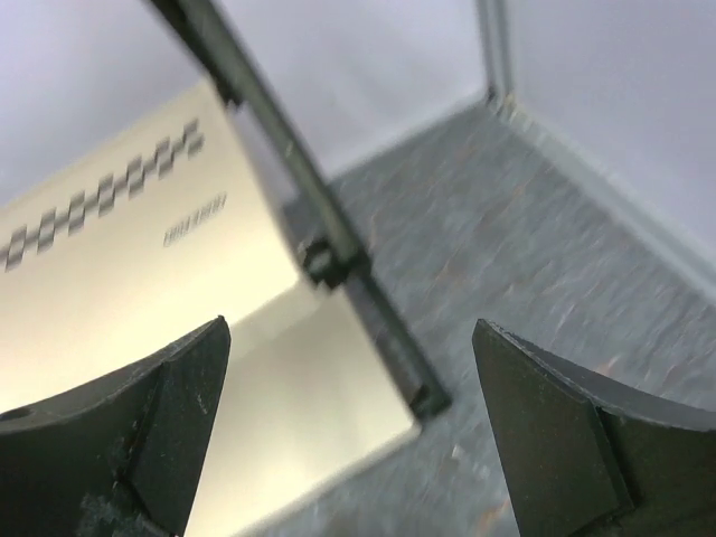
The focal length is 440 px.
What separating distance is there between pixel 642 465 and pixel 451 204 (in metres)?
0.441

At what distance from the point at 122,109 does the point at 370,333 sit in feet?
1.195

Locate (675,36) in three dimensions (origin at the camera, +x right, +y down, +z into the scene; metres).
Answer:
(0.227, -0.166, 0.308)

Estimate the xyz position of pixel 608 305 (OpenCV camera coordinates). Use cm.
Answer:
(21.2, 3.1, 36.6)

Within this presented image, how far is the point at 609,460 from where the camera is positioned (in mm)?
71

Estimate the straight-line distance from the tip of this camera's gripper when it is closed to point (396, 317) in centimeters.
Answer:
20.0

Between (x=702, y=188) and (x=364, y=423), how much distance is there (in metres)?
0.333

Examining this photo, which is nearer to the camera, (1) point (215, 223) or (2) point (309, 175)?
(2) point (309, 175)

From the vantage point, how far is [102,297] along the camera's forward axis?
9.17 inches

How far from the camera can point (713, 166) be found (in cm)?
32.9

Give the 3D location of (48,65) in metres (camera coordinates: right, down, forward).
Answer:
(-0.303, -0.202, 0.427)

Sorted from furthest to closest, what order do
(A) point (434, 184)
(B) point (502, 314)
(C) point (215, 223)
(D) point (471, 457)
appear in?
(A) point (434, 184)
(B) point (502, 314)
(D) point (471, 457)
(C) point (215, 223)

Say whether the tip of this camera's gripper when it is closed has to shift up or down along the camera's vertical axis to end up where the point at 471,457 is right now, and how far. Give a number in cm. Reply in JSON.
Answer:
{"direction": "down", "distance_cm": 12.5}

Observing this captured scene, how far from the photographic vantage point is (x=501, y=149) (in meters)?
0.508

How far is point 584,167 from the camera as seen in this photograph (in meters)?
0.454

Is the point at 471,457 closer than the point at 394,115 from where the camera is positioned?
Yes

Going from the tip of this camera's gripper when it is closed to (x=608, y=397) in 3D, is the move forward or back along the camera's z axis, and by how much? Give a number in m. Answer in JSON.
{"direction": "back", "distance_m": 0.067}

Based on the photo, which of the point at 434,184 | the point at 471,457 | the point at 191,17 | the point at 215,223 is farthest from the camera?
the point at 434,184

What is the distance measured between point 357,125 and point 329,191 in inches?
16.40

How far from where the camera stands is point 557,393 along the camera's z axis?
3.51 inches

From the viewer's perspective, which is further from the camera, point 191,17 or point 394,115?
point 394,115

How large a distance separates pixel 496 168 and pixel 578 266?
156 millimetres

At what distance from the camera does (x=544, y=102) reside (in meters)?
0.506

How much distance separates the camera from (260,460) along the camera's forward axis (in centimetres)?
37.1

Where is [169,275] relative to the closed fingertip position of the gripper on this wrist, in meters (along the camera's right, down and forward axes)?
(-0.093, -0.018, 0.073)

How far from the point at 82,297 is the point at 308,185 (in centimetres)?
14.8

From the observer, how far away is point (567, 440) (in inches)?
3.36
